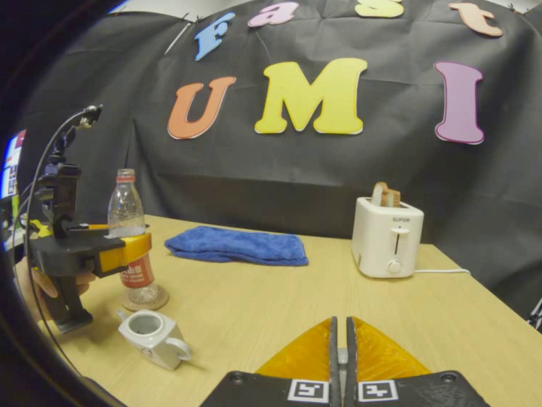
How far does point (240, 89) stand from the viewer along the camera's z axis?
2.556 feet

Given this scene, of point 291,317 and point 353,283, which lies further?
point 353,283

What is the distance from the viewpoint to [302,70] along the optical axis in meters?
0.664

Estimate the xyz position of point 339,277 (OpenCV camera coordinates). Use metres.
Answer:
(0.134, 0.167, 0.442)

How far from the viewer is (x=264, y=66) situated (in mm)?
727

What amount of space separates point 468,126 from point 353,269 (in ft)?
1.721

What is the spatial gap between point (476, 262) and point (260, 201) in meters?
0.717

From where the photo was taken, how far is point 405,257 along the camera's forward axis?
400mm

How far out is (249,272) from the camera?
0.473 m

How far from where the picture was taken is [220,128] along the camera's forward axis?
0.813 m

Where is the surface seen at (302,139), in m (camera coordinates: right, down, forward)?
(0.086, -0.220, 0.691)

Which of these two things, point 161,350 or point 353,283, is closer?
point 161,350

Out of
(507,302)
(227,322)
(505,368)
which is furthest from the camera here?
(507,302)

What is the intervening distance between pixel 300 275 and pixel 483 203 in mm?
547

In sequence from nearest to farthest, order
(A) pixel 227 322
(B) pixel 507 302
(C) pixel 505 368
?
(C) pixel 505 368
(A) pixel 227 322
(B) pixel 507 302

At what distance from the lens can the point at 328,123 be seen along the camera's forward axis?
25.46 inches

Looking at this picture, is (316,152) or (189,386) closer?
(189,386)

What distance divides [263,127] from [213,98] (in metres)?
0.284

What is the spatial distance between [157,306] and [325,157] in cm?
58.7

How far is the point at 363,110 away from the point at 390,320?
599 mm

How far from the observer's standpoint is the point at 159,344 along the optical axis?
174mm

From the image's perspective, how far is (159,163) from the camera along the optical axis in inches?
36.38

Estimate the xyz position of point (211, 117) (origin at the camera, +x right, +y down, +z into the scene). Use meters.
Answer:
(-0.242, -0.363, 0.829)
